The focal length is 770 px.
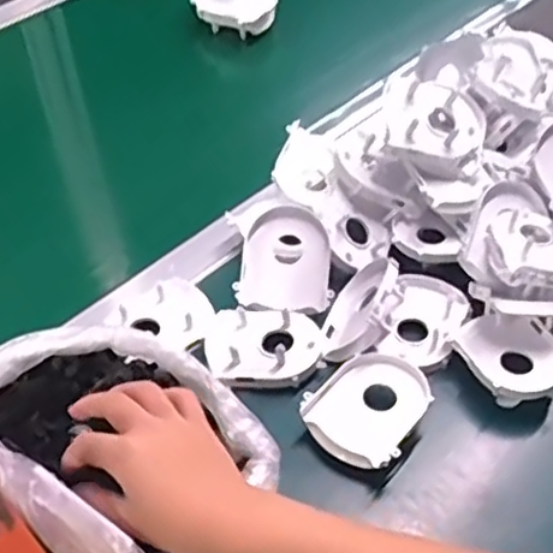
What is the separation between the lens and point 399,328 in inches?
22.53

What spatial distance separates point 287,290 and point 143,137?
0.539m

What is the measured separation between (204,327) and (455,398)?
0.189m

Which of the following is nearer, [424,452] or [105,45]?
[424,452]

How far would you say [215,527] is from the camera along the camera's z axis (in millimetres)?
409

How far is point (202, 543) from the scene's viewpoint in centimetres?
40.8

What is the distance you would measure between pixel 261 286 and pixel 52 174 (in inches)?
25.02

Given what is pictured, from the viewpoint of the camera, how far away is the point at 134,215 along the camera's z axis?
3.787ft

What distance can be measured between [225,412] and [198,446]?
0.065 metres

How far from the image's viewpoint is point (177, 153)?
3.463ft

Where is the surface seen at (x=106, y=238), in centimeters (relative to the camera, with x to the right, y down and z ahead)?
(-25.7, -5.3, 119.5)

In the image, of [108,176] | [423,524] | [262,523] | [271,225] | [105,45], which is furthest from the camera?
[108,176]

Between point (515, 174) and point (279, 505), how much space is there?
0.334 meters

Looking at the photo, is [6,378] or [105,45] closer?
[6,378]

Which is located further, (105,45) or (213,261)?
(105,45)

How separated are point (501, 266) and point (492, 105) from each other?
15.7cm

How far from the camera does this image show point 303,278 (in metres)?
0.588

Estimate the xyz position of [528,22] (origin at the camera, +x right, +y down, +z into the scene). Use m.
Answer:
(0.332, -0.329, 1.053)

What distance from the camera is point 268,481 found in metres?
0.466

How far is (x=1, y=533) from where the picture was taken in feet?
1.303

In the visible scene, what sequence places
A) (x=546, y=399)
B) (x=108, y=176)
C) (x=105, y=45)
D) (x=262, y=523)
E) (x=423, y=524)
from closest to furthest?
(x=262, y=523), (x=423, y=524), (x=546, y=399), (x=105, y=45), (x=108, y=176)

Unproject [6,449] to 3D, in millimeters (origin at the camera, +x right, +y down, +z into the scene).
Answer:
(-160, 103, 452)

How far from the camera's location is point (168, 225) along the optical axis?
1.151m
